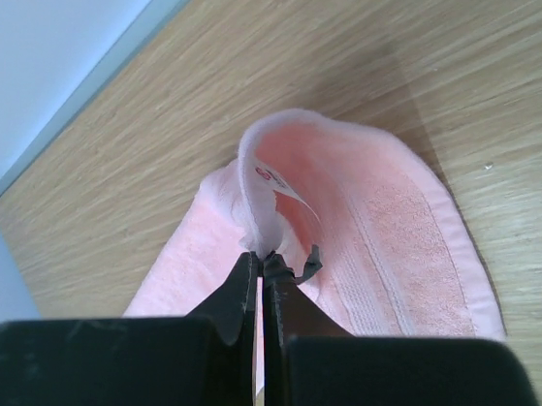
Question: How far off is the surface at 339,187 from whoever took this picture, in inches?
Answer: That's 11.6 in.

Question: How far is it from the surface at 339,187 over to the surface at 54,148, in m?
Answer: That's roughly 0.453 m.

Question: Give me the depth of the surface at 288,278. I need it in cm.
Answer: I'd say 11.0 cm.

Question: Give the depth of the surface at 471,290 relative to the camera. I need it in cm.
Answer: About 25.8 cm from the camera.

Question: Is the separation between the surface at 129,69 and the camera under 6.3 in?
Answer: No

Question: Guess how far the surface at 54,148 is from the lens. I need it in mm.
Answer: Close to 550 mm.

